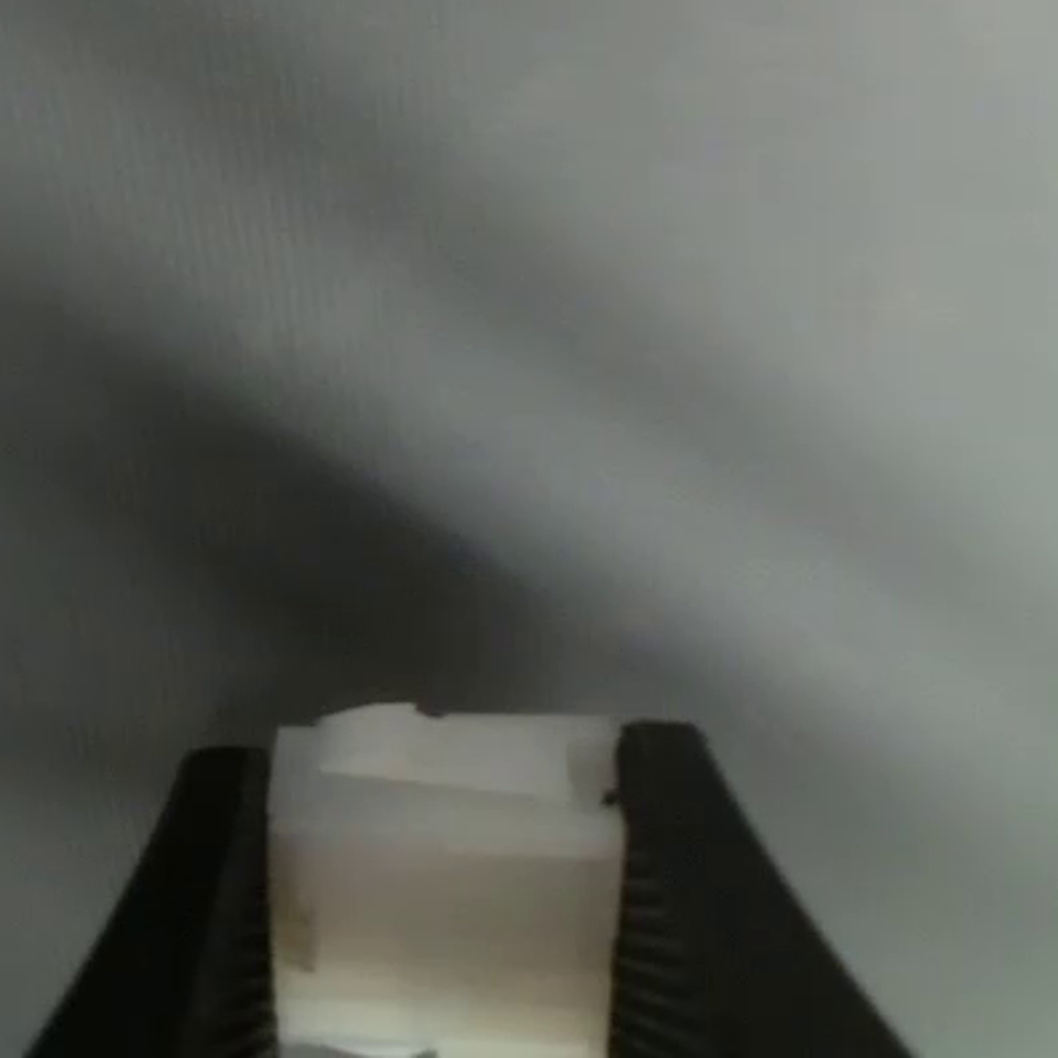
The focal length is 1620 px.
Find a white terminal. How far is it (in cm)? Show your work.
Position in the image: (444, 850)
Endpoints: (271, 881), (618, 881)
Span in pixels = 618 - 271 = 347 px
Real span ~ 2.2 cm
Depth = focal length * real span / span in pixels = 1620 * 2.2 / 347 = 10.3 cm
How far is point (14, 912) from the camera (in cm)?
14.8
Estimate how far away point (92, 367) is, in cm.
11.9
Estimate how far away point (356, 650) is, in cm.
13.3
